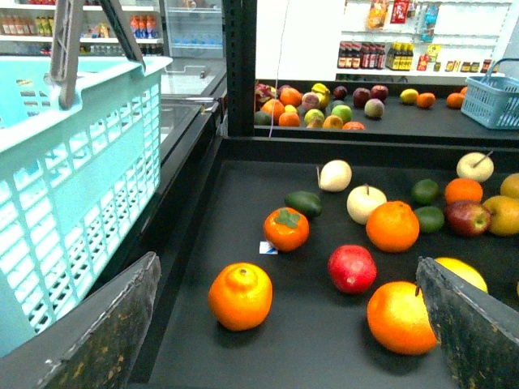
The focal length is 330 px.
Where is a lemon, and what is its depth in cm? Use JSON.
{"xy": [409, 95], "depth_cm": 159.1}
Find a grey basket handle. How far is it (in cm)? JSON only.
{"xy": [67, 14], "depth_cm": 23.7}
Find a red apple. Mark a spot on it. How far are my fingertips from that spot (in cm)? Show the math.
Where the fingertips would meet: at (287, 267), depth ≈ 10.2 cm
Red apple: at (352, 267), depth ≈ 51.8 cm
Ahead = object depth - fingertip depth = 51.8 - 10.2 = 41.6 cm
Right of the fingertips ≈ 14.1 cm
Down from the fingertips ≈ 8.9 cm
Distance = √(ahead² + right² + down²) = √(41.6² + 14.1² + 8.9²) = 44.8 cm
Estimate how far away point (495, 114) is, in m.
1.289
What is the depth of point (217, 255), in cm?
61.8
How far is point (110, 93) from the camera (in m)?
0.301
